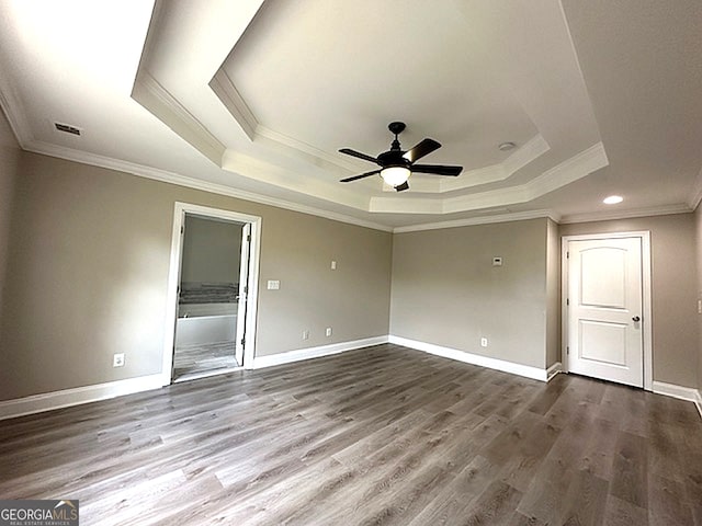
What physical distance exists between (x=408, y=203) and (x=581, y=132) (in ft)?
8.38

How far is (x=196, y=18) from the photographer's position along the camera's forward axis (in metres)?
1.49

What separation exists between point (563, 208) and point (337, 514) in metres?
4.52

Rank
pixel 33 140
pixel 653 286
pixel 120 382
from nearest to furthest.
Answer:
pixel 33 140 < pixel 120 382 < pixel 653 286

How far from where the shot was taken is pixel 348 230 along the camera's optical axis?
5406 millimetres

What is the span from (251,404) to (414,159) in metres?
2.86

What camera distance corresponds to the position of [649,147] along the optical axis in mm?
2240

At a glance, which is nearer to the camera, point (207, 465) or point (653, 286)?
point (207, 465)

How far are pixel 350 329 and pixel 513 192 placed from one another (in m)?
3.42

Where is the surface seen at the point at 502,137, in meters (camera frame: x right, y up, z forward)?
(1.46, 1.21, 2.85)

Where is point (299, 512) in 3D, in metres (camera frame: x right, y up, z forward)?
(-0.29, -1.42, 1.69)

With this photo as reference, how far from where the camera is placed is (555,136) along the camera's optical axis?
254cm

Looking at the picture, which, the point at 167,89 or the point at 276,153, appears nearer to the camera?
the point at 167,89

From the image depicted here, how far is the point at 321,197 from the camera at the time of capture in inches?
166

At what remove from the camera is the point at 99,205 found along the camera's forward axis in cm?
304

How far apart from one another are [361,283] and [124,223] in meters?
3.70

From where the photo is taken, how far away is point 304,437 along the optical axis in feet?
8.12

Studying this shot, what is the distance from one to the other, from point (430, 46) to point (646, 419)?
4.05 metres

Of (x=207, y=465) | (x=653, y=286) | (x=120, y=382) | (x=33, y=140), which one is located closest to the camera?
(x=207, y=465)

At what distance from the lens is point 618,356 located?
409 cm

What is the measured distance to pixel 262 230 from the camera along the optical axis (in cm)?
429

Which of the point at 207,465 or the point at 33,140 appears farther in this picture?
the point at 33,140

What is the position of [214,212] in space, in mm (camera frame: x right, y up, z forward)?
(-1763, 659, 3824)
